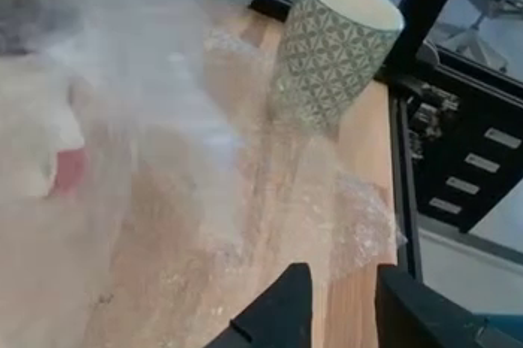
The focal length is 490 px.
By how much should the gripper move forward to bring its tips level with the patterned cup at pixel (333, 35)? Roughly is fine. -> 10 inches
